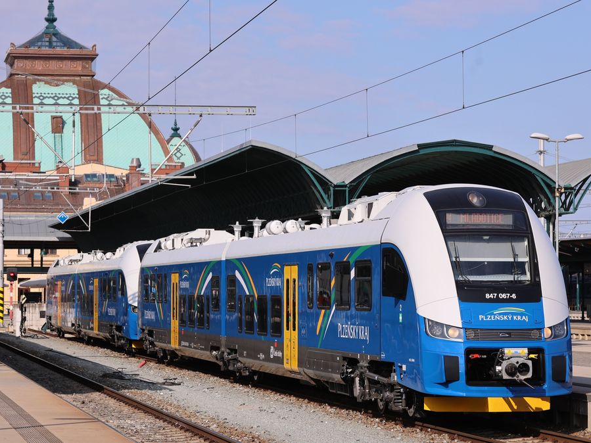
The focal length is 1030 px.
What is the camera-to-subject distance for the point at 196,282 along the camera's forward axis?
2641 cm

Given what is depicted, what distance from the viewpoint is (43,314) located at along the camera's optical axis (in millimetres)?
59169

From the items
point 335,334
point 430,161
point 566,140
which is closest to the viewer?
point 335,334

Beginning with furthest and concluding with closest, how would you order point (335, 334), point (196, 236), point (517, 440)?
point (196, 236)
point (335, 334)
point (517, 440)

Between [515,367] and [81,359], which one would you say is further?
[81,359]

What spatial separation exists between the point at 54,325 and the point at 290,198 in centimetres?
1435

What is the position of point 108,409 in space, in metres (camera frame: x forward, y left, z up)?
(19.12, 3.47, -3.49)

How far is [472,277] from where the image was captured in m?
15.3

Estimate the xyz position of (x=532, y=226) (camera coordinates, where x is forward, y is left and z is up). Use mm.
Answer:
(16111, -3681, -77)

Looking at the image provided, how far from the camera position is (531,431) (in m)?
15.3

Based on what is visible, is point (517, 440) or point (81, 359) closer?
point (517, 440)

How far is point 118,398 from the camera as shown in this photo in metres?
20.4

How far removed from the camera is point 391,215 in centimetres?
1668

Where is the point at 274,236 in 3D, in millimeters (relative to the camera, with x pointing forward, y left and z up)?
(21667, 442, -325)

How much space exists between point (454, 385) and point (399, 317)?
1.53 metres

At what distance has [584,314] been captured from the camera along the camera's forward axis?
7072cm

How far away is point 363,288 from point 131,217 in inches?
1953

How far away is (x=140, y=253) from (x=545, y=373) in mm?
20139

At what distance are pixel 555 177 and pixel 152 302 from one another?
17.6 meters

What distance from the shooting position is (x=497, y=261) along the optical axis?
15601 millimetres

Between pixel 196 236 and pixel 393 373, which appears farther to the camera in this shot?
pixel 196 236

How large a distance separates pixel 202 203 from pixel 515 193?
37.9 meters

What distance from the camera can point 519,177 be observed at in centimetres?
4081
